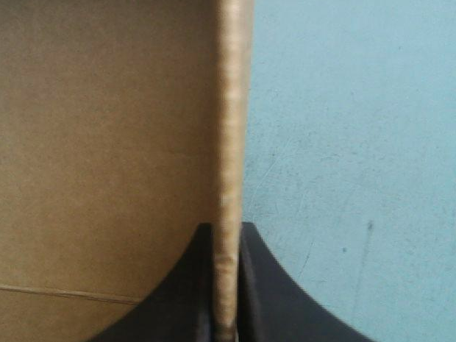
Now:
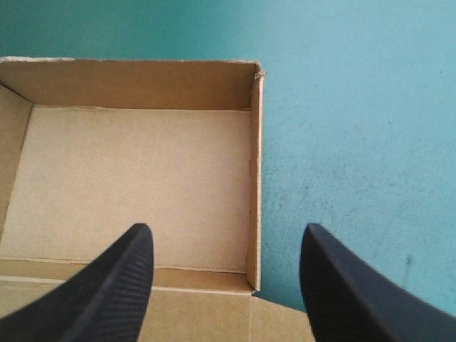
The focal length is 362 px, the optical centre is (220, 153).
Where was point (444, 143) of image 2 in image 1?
[402, 114]
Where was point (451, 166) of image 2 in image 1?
[408, 136]
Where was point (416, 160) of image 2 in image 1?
[377, 130]
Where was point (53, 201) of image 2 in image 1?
out of view
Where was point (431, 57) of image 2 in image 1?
[390, 33]
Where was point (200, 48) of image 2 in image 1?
hidden
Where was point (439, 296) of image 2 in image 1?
[398, 259]
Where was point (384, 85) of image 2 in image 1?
[347, 57]
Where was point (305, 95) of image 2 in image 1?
[272, 63]
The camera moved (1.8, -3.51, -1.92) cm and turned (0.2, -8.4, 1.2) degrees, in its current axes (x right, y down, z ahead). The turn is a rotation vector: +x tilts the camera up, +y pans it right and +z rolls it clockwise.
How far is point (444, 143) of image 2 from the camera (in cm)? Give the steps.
In image 1: (402, 114)
Lens distortion: small
Corrected for the turn = (402, 114) rotated by (-0.2, 8.4, -1.2) degrees = (473, 107)
Disparity in y = 107 - 143 = -36 px
Pixels from centre = 107 - 153 = -46 px
Depth = (focal length * move down - pixels from centre * move ahead) / disparity = (362 * (-3.51) - (-46) * (-1.92)) / (-36) = (-1270.62 - 88.32) / (-36) = -1358.94 / (-36) = 37.7 cm
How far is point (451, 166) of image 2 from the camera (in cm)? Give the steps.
In image 1: (408, 136)
Lens distortion: small
Corrected for the turn = (408, 136) rotated by (-0.2, 8.4, -1.2) degrees = (481, 131)
Disparity in y = 131 - 166 = -35 px
Pixels from centre = 131 - 153 = -22 px
Depth = (focal length * move down - pixels from centre * move ahead) / disparity = (362 * (-3.51) - (-22) * (-1.92)) / (-35) = (-1270.62 - 42.24) / (-35) = -1312.86 / (-35) = 37.5 cm
